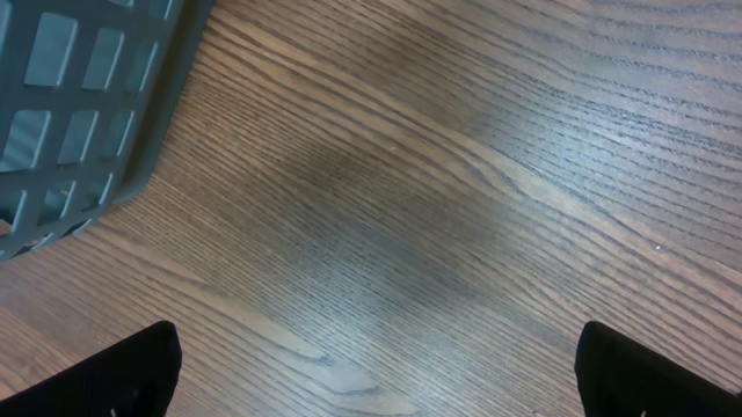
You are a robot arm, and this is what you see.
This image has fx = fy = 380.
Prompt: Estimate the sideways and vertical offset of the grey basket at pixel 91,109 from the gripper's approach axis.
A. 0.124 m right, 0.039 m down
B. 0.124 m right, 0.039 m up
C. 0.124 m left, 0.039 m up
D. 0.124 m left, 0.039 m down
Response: C

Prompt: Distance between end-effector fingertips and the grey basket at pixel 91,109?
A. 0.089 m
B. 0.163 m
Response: B

